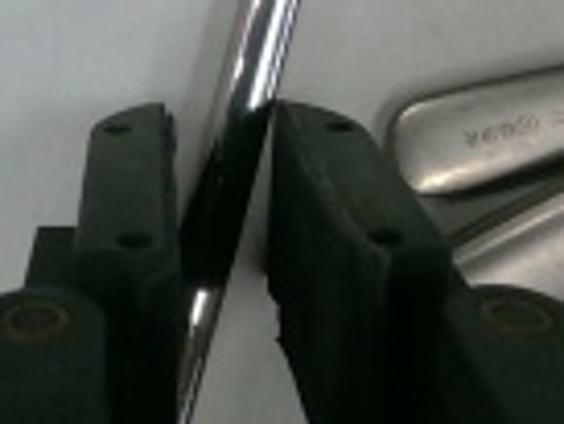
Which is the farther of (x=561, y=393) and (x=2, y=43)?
(x=2, y=43)

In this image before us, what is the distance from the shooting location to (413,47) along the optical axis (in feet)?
0.369

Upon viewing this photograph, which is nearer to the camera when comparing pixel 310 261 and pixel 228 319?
pixel 310 261

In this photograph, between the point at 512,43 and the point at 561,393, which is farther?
the point at 512,43

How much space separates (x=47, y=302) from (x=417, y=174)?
0.058 meters

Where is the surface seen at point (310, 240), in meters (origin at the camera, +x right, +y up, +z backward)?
(0.002, -0.002, -0.083)

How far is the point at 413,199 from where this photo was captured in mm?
79

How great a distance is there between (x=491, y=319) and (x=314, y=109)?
0.140 ft

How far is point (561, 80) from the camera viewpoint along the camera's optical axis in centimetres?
11.5

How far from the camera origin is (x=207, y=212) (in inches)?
3.76

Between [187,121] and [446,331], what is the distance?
0.150ft

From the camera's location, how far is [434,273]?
73mm

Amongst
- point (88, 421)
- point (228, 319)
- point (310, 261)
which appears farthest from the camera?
point (228, 319)

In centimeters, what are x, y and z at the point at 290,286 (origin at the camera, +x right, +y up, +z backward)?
(0.0, -0.7, -9.0)

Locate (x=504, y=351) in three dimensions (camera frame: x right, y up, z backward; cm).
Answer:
(1.5, -1.0, -6.8)

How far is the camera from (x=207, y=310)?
0.353 feet

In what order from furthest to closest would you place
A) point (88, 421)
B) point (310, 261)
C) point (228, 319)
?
1. point (228, 319)
2. point (310, 261)
3. point (88, 421)

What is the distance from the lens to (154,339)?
0.234 feet

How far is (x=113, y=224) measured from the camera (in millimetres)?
74

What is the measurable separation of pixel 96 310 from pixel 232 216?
0.099ft

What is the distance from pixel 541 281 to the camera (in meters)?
0.118

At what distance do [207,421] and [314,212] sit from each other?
4.6 cm
